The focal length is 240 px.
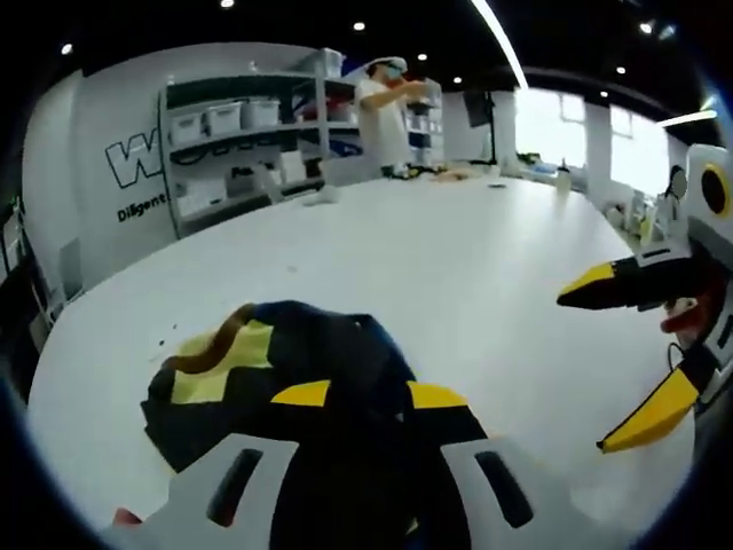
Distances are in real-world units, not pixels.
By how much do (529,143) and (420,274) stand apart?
5.534m

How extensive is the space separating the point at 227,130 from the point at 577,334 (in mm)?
2157

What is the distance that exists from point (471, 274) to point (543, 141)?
217.08 inches

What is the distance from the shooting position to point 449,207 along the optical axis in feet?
2.111

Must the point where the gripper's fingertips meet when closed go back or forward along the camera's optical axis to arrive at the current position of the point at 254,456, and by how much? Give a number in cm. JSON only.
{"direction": "back", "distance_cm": 7.2}

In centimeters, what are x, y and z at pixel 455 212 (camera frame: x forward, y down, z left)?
(59.5, -16.1, -21.7)

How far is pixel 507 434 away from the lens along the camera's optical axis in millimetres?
120

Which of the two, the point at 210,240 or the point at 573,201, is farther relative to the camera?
the point at 573,201

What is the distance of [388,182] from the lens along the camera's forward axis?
113.8 cm

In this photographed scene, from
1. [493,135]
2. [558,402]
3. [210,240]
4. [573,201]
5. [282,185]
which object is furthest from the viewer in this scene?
[282,185]

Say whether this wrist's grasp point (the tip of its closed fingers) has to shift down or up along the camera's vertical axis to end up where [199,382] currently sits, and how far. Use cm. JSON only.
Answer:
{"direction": "down", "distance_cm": 4.5}

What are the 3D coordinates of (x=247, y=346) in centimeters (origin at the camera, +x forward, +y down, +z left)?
(19.3, 6.5, 11.1)

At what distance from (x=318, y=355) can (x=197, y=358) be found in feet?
0.467

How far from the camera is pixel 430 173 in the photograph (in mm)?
1439

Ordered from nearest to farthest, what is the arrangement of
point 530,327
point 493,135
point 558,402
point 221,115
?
point 558,402 < point 530,327 < point 221,115 < point 493,135

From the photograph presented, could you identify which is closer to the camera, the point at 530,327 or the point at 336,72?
the point at 530,327

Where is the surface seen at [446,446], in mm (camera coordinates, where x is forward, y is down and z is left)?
(60, 54, -23)

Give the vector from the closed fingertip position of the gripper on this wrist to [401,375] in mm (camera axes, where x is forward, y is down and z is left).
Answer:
(16, 12, -21)

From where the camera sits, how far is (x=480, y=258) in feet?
1.160

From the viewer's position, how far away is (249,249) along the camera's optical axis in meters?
0.465

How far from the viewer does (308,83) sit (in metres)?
1.921

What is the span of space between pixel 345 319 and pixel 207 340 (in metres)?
0.145

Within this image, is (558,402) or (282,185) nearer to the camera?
(558,402)

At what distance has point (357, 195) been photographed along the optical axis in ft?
2.865

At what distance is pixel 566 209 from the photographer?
2.191 ft

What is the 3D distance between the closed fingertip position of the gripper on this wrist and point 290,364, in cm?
4.4

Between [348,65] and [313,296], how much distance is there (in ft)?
13.041
